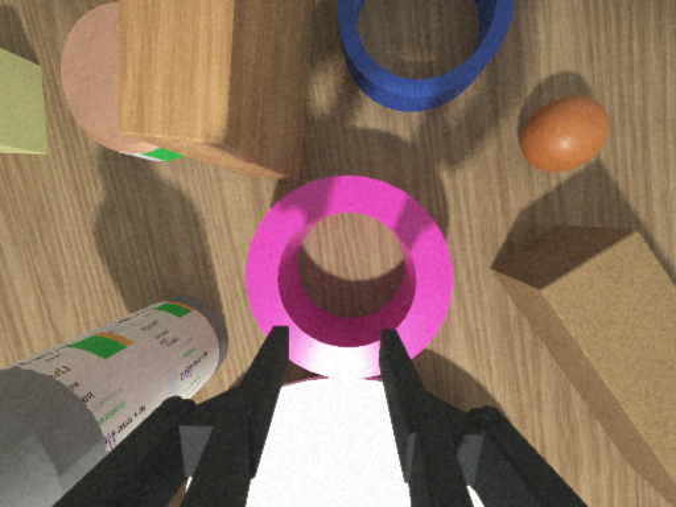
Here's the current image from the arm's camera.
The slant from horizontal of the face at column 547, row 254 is 90 degrees.
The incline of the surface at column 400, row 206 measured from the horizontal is 0 degrees.
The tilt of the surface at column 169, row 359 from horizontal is 90 degrees.
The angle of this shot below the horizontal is 81 degrees.
